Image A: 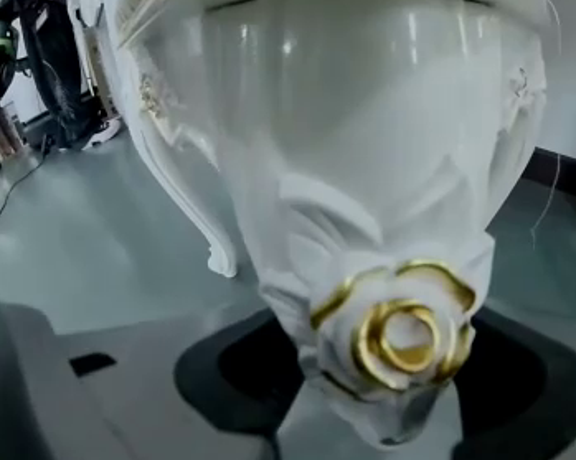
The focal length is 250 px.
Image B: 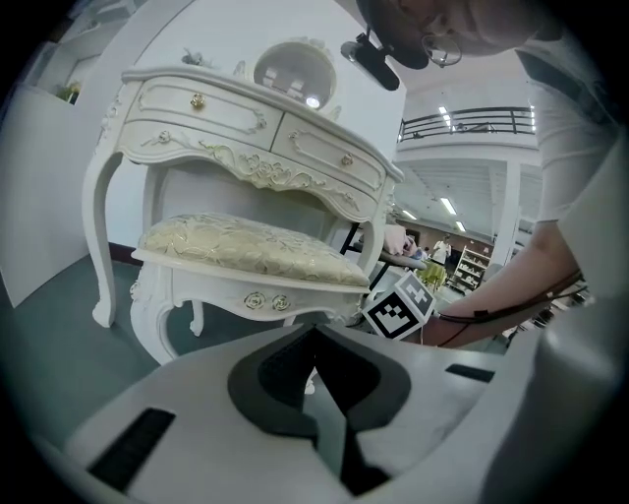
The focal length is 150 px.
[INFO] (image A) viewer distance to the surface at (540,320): 26.3 centimeters
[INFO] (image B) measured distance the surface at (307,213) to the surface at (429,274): 334.6 centimeters
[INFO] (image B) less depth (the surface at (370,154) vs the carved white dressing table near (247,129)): the carved white dressing table near (247,129)
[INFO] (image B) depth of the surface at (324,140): 33.4 centimeters
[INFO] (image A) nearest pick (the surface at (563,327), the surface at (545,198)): the surface at (563,327)
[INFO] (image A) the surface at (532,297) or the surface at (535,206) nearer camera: the surface at (532,297)
